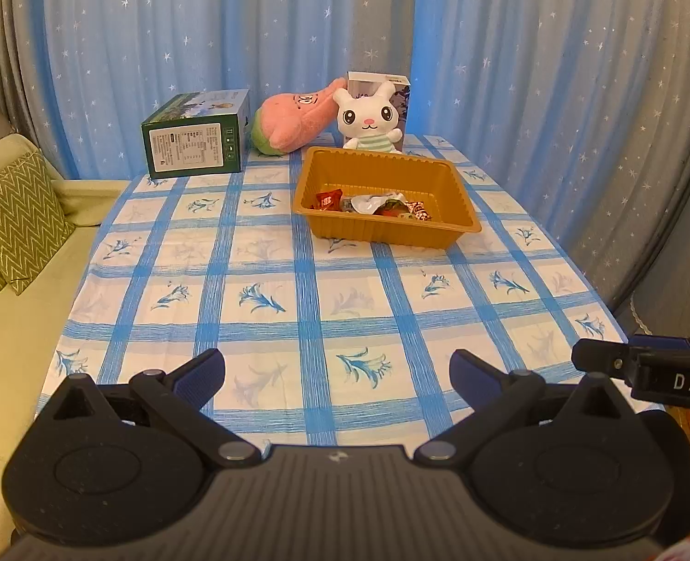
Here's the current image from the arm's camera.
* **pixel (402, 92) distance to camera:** 642 mm.
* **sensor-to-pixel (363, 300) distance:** 433 mm.
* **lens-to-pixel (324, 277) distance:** 456 mm.
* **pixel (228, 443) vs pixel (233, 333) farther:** Pixel (233, 333).
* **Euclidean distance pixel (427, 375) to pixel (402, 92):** 576 mm.
